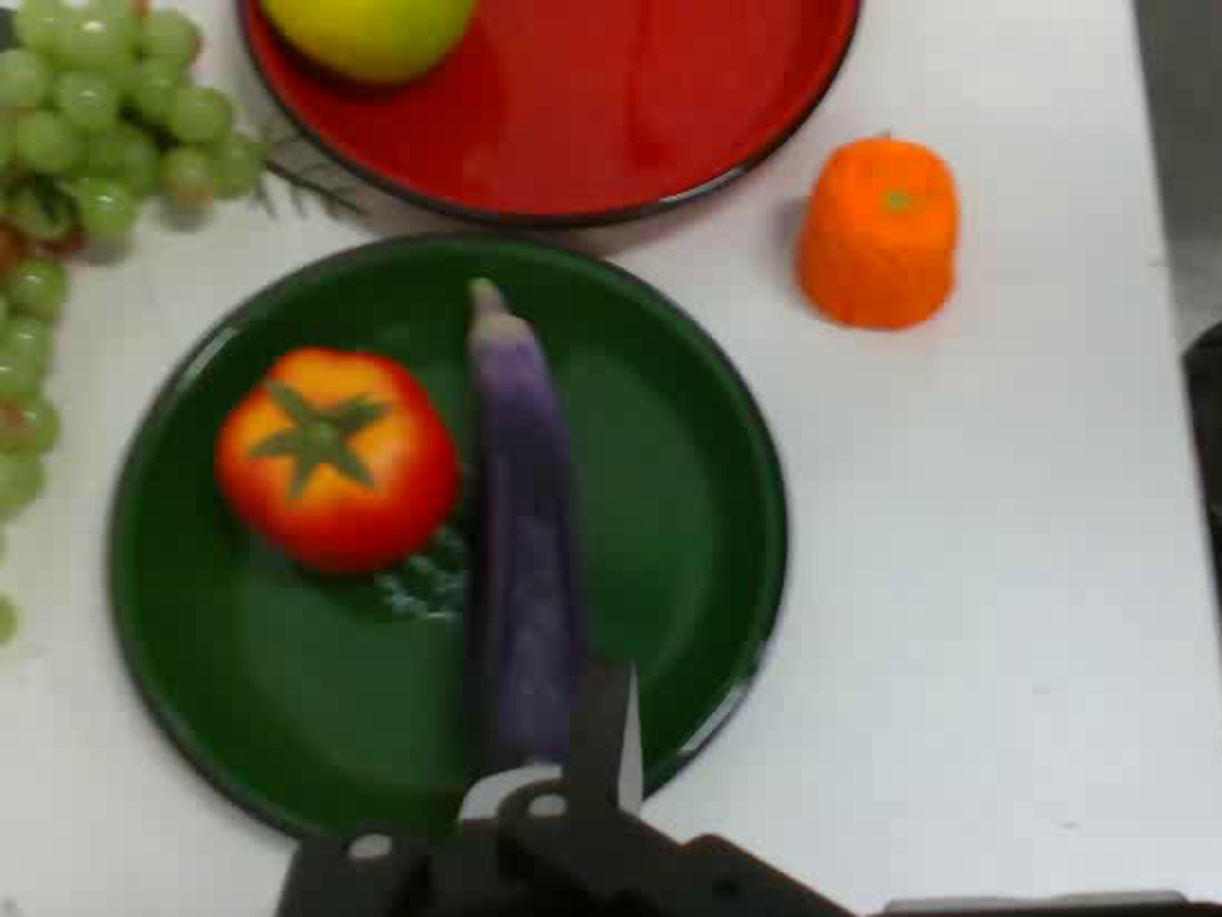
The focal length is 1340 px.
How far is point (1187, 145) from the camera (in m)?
1.210
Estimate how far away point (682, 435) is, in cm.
47.9
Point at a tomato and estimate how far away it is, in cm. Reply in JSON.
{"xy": [339, 466], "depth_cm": 41.8}
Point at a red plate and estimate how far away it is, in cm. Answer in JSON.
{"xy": [575, 112], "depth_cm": 54.5}
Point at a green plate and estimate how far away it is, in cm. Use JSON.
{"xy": [303, 688], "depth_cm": 44.5}
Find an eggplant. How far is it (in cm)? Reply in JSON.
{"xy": [526, 613], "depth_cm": 41.6}
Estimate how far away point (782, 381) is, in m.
0.503
